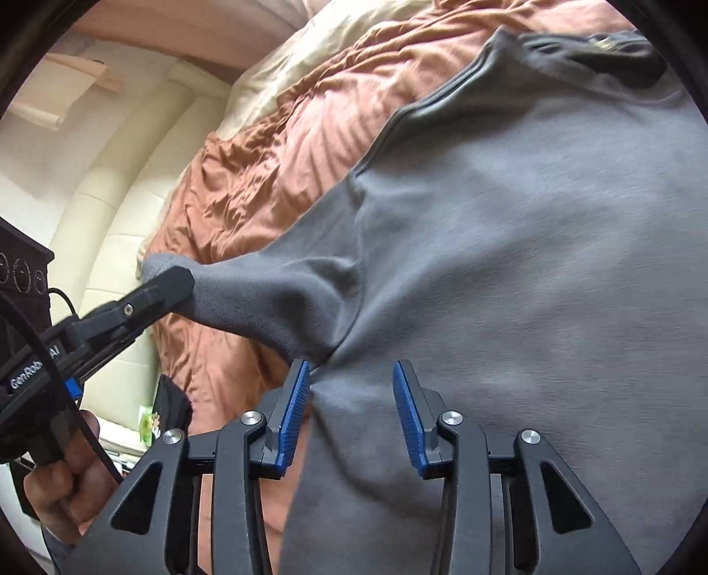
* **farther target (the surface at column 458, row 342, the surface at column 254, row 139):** The surface at column 254, row 139.
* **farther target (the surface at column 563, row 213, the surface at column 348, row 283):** The surface at column 348, row 283.
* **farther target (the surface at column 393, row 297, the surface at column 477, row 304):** The surface at column 393, row 297.
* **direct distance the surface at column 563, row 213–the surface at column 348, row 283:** 13.2 centimetres.
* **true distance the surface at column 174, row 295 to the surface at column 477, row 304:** 14.7 centimetres.
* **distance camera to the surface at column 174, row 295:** 12.0 centimetres.
